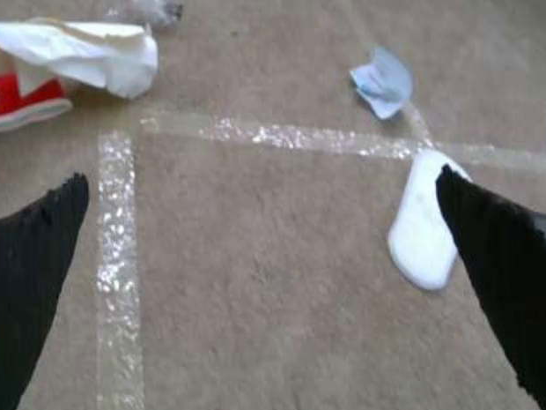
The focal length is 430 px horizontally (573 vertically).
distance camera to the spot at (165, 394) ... 15 in
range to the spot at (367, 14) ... 41 in
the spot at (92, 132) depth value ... 21 in
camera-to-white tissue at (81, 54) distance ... 20 in
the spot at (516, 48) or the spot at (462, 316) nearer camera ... the spot at (462, 316)
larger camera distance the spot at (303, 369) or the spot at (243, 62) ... the spot at (243, 62)
